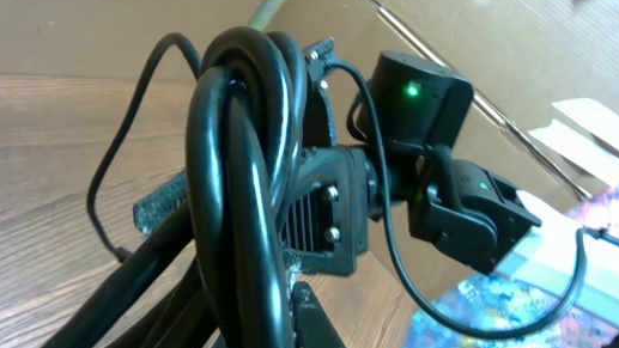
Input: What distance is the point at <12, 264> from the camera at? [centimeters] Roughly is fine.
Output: 42
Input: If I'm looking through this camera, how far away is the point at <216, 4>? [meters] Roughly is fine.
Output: 0.83
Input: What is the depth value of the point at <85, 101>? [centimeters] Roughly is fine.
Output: 68
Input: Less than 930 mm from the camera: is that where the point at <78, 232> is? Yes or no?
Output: yes
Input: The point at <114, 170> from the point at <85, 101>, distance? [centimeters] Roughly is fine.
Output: 17
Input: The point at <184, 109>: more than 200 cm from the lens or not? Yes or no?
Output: no
